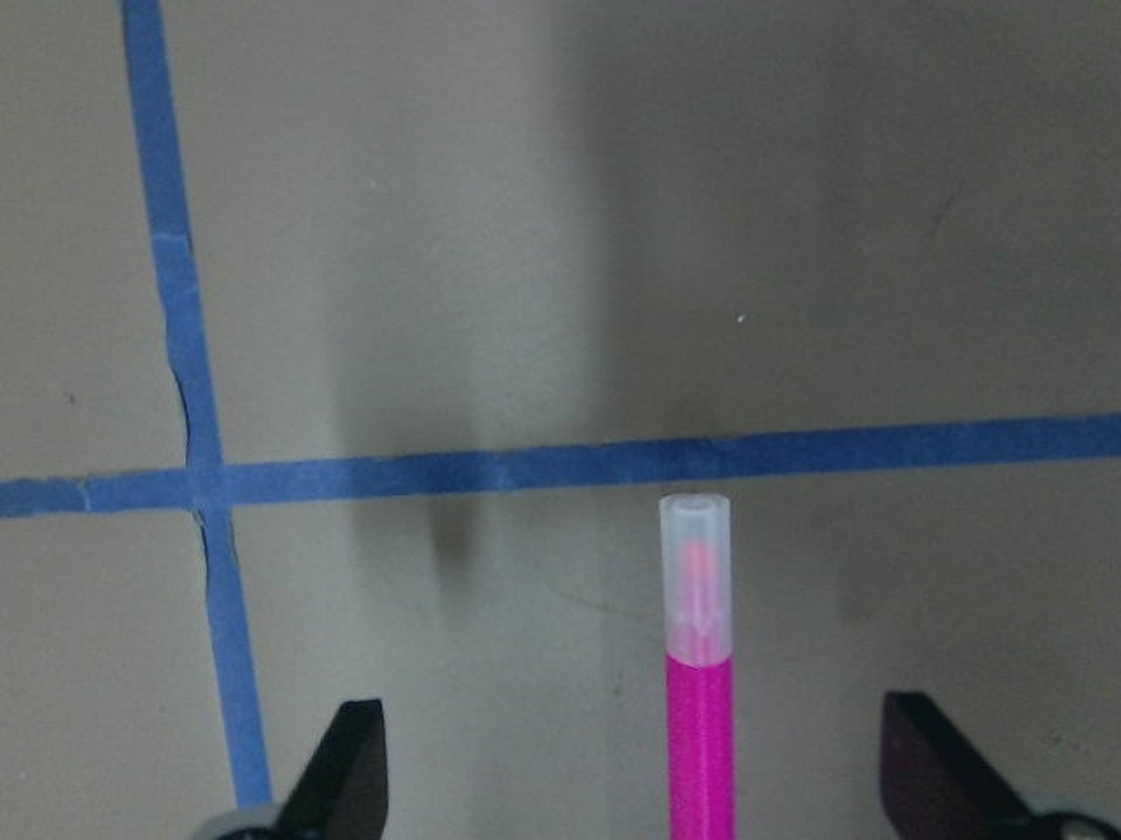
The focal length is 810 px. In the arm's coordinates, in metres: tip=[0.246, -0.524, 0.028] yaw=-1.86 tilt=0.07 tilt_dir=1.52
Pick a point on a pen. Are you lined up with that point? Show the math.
Pen: pixel (694, 520)
Where the gripper would land: (627, 640)
Error right in the picture ≈ 0.014 m
Error up in the picture ≈ 0.032 m
Picture right, in the arm's axes = (cos(yaw), sin(yaw)) = (cos(-1.86), sin(-1.86)) = (-0.285, -0.958)
Picture up, in the arm's axes = (-sin(yaw), cos(yaw)) = (0.958, -0.285)
Move = error right × picture right + error up × picture up = 0.014 × (-0.285, -0.958) + 0.032 × (0.958, -0.285) = (0.027, -0.023) m
Target = tip + move = (0.246, -0.524) + (0.027, -0.023) = (0.273, -0.547) m
Distance to move = √(0.027² + (-0.023)²) = 0.035 m
Lined up (within 0.02 m)? 0.035 ≥ 0.02, so no
